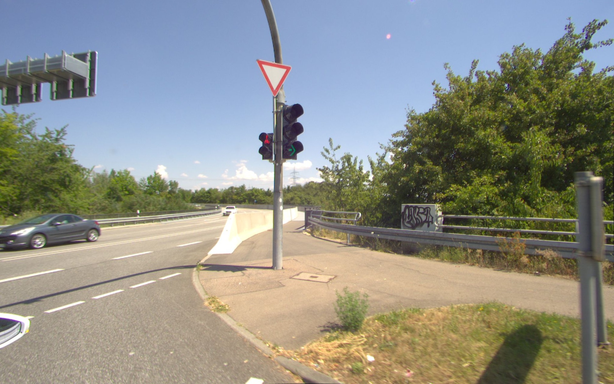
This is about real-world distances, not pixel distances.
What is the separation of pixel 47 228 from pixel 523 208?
16.7m

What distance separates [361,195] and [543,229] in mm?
10160

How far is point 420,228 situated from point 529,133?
395 centimetres

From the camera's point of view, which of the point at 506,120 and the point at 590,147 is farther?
the point at 506,120

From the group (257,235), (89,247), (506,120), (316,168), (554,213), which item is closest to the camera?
(554,213)

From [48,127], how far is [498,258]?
35.0 metres

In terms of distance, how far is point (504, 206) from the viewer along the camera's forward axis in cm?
728

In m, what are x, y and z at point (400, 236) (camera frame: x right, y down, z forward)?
(2.63, 1.05, 8.88)

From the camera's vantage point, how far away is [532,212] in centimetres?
675

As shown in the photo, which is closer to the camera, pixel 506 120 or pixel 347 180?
pixel 506 120

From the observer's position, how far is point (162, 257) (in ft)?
29.5

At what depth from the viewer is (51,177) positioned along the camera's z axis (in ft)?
85.3

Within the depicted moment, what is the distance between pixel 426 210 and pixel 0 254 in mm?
13971

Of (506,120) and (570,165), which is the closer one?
(570,165)

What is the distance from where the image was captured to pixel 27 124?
2675 cm

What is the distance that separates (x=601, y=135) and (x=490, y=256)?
15.0ft

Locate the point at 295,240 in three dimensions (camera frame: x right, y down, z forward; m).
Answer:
(-0.49, 1.63, 12.50)

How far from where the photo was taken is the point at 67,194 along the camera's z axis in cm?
3099

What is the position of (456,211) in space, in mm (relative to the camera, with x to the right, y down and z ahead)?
(4168, 362, 8750)

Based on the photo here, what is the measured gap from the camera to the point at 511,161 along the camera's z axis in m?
8.55

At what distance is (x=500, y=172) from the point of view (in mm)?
8546

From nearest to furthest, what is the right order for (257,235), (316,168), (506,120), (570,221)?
(570,221) < (506,120) < (257,235) < (316,168)

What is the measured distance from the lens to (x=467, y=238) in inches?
292
